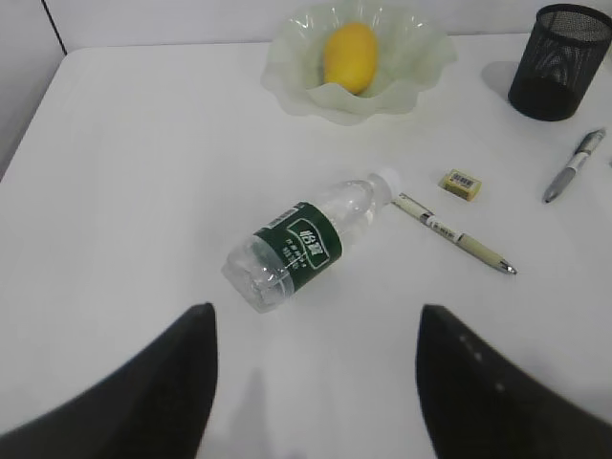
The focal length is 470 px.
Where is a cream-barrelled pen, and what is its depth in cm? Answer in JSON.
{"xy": [403, 201], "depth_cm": 46.1}
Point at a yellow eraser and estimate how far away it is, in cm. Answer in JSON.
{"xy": [455, 182], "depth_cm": 46.9}
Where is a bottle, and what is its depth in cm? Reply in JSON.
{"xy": [302, 241], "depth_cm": 36.8}
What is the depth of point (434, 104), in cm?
57.0
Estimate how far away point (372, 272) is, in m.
0.414
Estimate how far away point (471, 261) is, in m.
0.421
